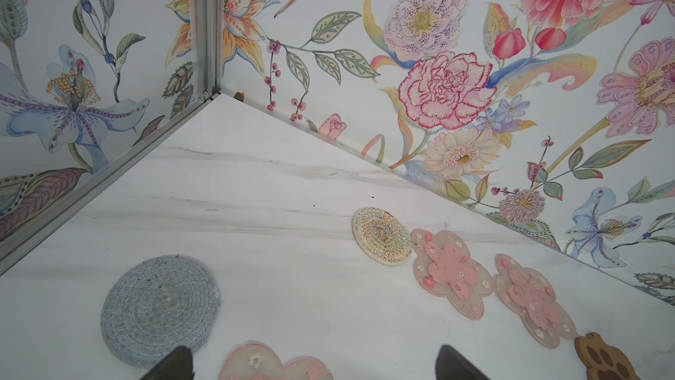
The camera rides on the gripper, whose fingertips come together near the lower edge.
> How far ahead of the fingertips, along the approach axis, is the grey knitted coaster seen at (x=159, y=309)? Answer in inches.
5.2
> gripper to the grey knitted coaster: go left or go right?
left
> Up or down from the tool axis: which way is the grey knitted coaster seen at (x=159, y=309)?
down
